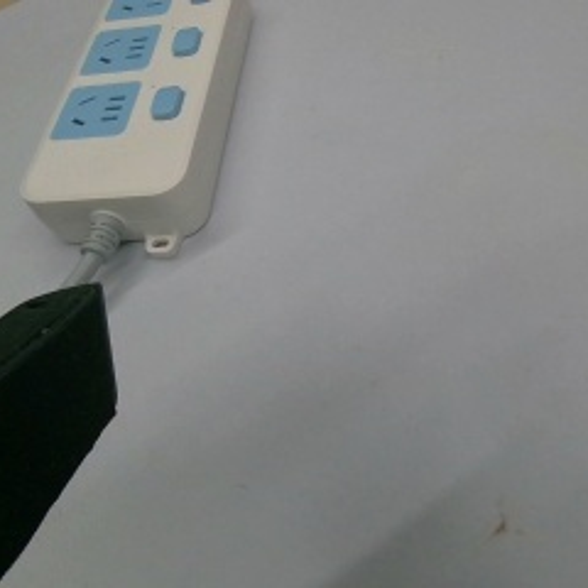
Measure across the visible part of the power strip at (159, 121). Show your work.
Physical span: about 7.3 cm
Edge pixels: (62, 100), (224, 136)
Span in the image = sqrt((224 - 62)^2 + (136 - 100)^2) = 166 px
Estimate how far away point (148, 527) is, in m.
0.16
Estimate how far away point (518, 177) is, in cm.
21.2
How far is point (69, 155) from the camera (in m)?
0.21
